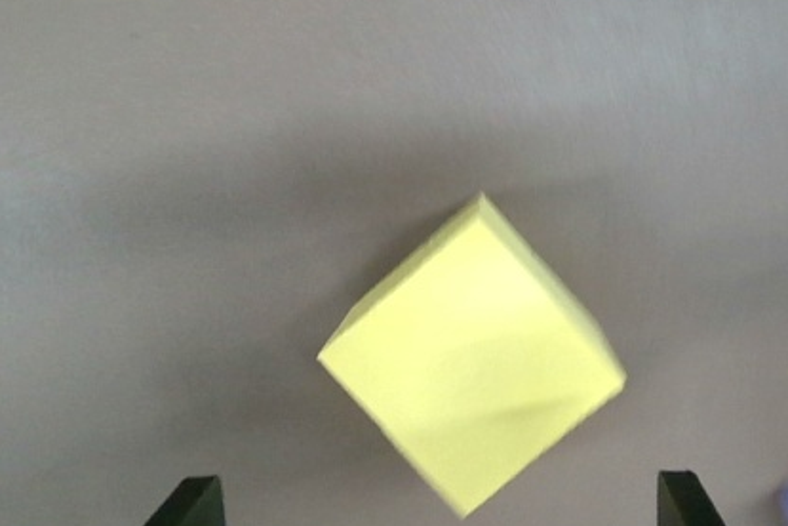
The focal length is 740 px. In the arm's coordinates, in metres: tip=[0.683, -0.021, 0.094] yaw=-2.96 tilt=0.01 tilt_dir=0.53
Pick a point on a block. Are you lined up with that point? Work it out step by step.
Block: pixel (471, 353)
Where the gripper would land: (451, 415)
Error right in the image ≈ 0.006 m
Error up in the image ≈ 0.018 m
Image right, in the arm's axes = (cos(yaw), sin(yaw)) = (cos(-2.96), sin(-2.96)) = (-0.984, -0.181)
Image up, in the arm's axes = (-sin(yaw), cos(yaw)) = (0.181, -0.984)
Move = error right × image right + error up × image up = 0.006 × (-0.984, -0.181) + 0.018 × (0.181, -0.984) = (-0.003, -0.019) m
Target = tip + move = (0.683, -0.021) + (-0.003, -0.019) = (0.680, -0.040) m
Distance to move = √((-0.003)² + (-0.019)²) = 0.019 m
Lined up (within 0.02 m)? 0.019 < 0.02, so yes
